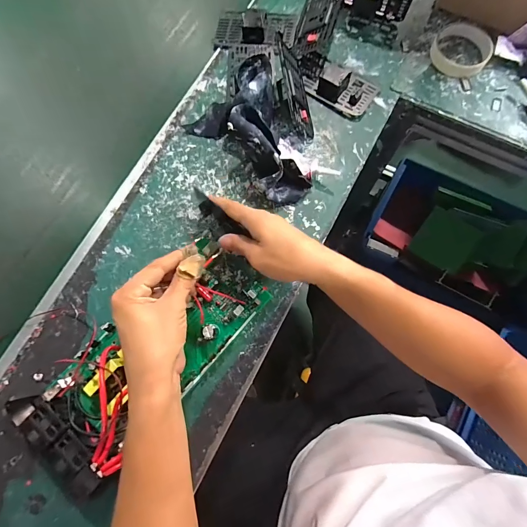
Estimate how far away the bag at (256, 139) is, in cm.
41.0
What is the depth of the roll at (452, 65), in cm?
46.4
